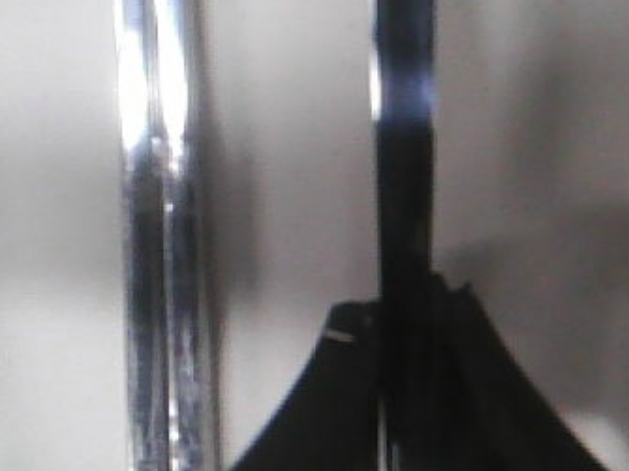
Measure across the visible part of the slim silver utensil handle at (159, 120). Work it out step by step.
Actual size: about 1.0 cm
Edge pixels: (123, 121), (198, 119)
Apparent size = sqrt((198 - 123)^2 + (121 - 119)^2) = 75 px
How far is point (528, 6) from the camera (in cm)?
12.1
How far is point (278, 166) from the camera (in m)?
0.129
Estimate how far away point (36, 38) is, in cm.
12.4
